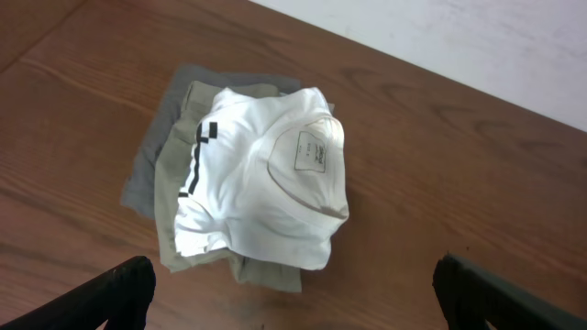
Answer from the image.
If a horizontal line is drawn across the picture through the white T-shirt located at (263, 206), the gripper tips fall below it.
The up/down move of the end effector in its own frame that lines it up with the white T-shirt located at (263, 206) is 13cm down.
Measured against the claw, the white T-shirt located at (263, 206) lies left.
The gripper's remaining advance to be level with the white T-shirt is 23cm.
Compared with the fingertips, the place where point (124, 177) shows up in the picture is higher.
